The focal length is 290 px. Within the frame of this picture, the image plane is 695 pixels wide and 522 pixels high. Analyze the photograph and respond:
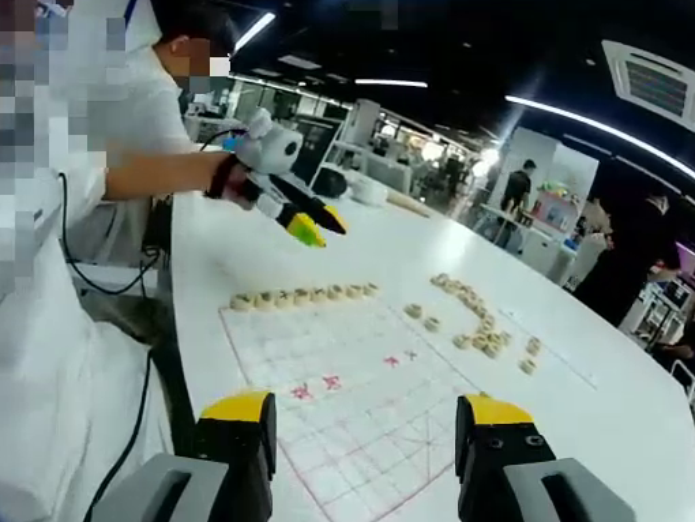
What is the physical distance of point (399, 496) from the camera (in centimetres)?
17.3

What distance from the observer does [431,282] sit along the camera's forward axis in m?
0.584

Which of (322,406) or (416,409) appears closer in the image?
(322,406)

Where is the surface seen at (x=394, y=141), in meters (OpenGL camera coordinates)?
(0.833, 2.189, -4.898)

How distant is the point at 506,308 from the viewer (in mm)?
573

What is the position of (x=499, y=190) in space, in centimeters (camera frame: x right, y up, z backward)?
(256.5, 122.4, -432.8)

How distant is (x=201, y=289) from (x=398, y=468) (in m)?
0.313

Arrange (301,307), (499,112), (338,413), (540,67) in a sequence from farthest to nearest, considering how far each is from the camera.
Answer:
(499,112)
(540,67)
(301,307)
(338,413)

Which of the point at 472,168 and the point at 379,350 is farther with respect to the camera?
the point at 472,168

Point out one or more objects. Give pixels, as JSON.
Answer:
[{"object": "tabletop", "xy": [632, 395]}]

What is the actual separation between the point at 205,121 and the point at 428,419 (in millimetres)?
5190

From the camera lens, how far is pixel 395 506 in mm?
164

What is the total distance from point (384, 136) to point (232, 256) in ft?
16.688

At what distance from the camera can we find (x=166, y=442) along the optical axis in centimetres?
20.1

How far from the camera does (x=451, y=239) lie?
0.983 metres

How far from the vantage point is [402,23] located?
259.3 cm

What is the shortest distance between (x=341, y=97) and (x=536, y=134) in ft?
11.983

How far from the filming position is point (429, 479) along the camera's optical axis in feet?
0.632
